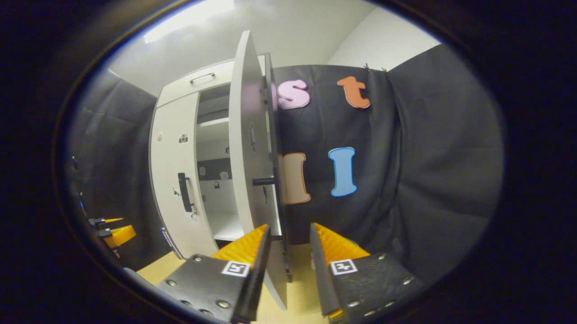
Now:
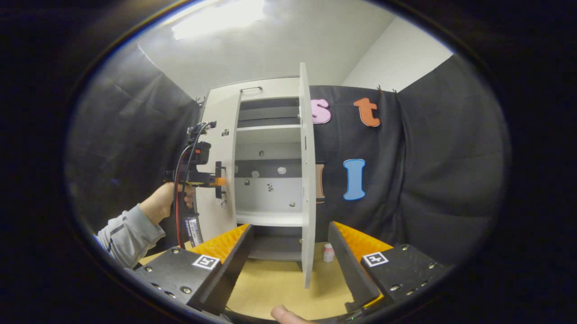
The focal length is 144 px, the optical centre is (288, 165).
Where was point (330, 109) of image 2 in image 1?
[309, 91]
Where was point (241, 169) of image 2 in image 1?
[209, 171]
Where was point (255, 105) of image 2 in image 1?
[209, 94]
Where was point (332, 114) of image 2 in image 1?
[311, 96]
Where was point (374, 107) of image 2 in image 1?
[362, 86]
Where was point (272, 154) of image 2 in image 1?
hidden
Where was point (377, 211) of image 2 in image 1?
[371, 206]
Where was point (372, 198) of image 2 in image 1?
[365, 192]
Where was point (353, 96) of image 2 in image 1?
[336, 75]
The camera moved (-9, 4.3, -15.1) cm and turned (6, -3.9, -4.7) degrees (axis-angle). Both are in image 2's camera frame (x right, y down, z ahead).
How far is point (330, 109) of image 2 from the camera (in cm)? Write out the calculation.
Match in image 1: (309, 91)
Lens distortion: too large to triangulate
Depth by eye ≈ 93.2 cm
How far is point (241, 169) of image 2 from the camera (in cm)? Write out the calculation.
Match in image 1: (209, 171)
Lens distortion: too large to triangulate
Depth by eye ≈ 83.7 cm
